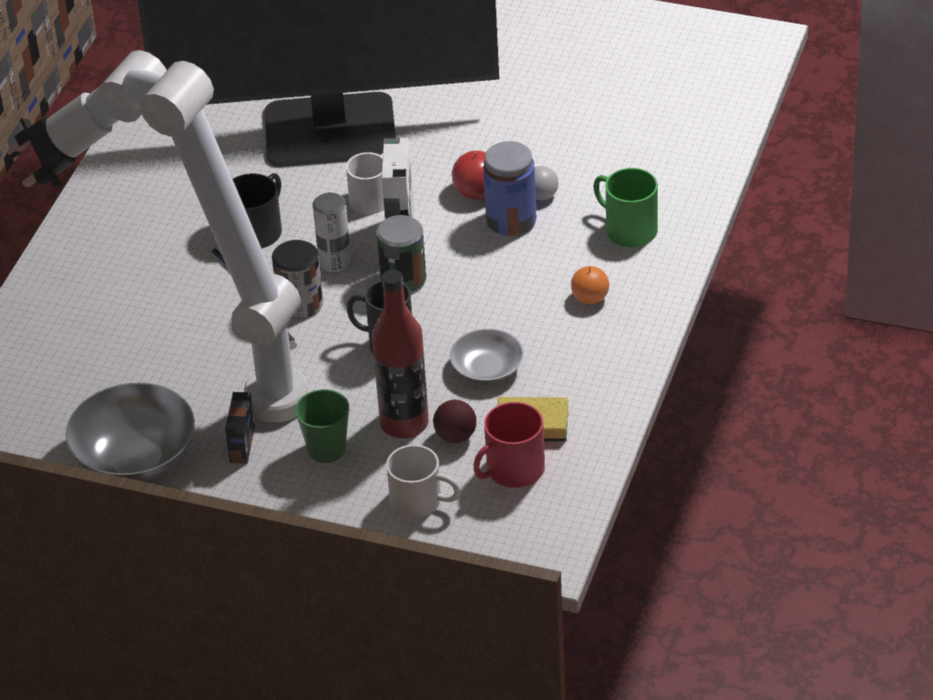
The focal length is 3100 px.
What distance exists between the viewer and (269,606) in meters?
4.523

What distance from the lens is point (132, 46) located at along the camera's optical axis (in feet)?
21.456

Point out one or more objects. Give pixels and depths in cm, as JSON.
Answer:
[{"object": "can", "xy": [301, 273], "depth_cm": 486.6}]

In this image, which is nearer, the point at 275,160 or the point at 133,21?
the point at 275,160

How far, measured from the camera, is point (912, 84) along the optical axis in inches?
213.39

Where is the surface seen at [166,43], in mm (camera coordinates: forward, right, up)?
(5107, -495, 505)

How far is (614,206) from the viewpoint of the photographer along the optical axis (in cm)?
497.7

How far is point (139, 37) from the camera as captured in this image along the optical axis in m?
6.561

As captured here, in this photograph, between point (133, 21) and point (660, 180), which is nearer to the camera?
point (660, 180)

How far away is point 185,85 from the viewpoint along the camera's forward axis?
441.8cm

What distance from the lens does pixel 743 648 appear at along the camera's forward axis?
527.3 cm

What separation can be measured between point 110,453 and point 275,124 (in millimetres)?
796

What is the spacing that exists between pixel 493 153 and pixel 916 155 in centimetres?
93.1

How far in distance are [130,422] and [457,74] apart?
2.881ft

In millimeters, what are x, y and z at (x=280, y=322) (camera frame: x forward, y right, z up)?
(4637, -279, 42)

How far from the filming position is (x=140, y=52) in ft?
15.252

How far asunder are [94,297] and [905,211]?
5.055 ft

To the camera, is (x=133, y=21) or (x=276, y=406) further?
(x=133, y=21)
